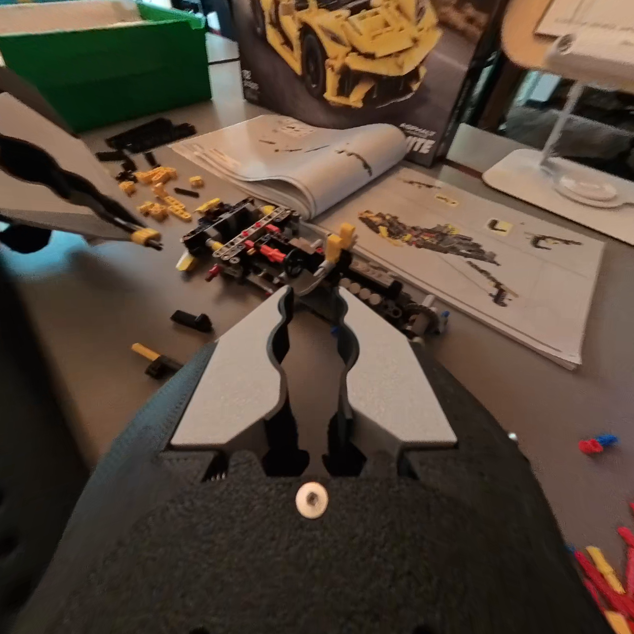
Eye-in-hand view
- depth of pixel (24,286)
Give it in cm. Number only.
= 22.0
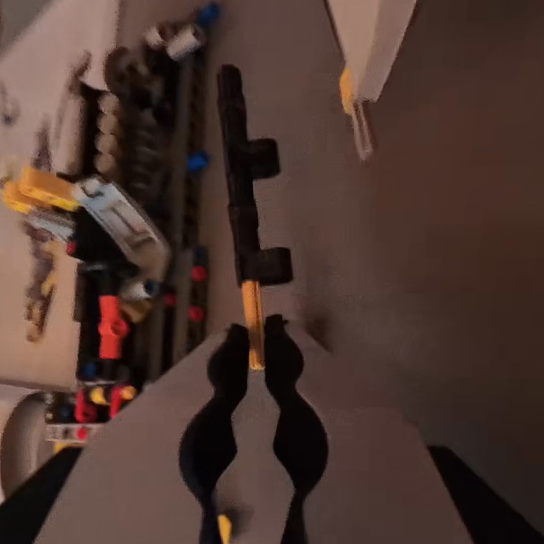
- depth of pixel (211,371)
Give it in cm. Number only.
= 11.6
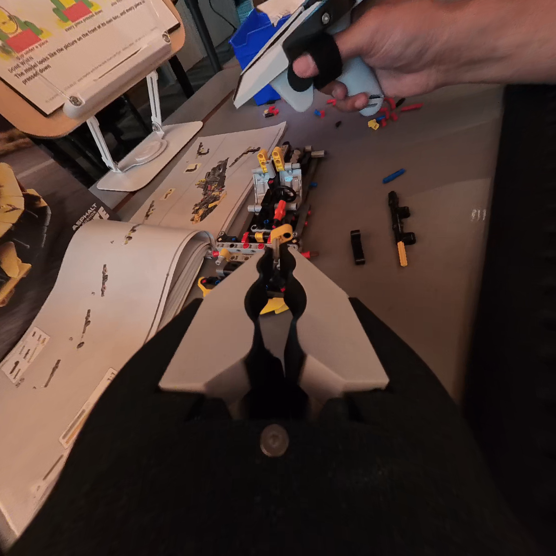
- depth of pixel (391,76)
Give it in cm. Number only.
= 24.0
